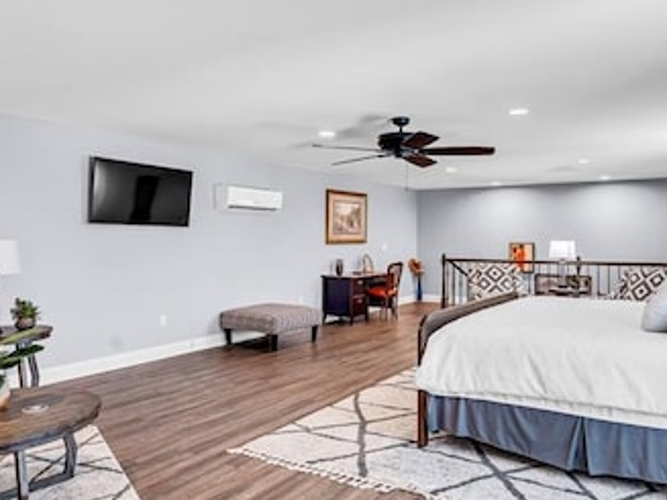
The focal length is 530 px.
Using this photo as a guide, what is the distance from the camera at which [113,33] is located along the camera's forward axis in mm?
2944

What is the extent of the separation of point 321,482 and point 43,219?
3704 mm

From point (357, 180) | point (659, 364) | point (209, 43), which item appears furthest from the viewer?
point (357, 180)

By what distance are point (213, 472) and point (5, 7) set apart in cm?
258

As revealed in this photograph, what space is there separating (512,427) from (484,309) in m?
1.28

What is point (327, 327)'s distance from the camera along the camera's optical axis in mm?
8131

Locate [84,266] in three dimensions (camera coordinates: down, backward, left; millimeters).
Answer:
(150, -5494, 2338)

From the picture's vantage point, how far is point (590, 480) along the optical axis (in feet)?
9.26

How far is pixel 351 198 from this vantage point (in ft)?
29.8

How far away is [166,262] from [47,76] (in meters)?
2.78

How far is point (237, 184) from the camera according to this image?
7010mm

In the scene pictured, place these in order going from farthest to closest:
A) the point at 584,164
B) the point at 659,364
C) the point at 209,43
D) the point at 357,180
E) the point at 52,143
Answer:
the point at 357,180
the point at 584,164
the point at 52,143
the point at 209,43
the point at 659,364

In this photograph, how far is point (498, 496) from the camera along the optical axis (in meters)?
2.70

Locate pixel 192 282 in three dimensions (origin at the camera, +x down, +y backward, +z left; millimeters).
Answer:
(376, -6541, 1594)

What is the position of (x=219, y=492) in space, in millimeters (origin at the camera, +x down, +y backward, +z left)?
(1265, -2919, 571)

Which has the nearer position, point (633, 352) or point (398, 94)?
point (633, 352)

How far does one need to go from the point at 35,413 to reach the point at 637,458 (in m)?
3.04

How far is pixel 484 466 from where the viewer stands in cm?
306

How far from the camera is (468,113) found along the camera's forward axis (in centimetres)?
440

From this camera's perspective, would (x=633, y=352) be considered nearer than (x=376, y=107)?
Yes

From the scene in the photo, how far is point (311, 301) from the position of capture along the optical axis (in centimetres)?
834

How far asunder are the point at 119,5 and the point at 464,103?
2.50m
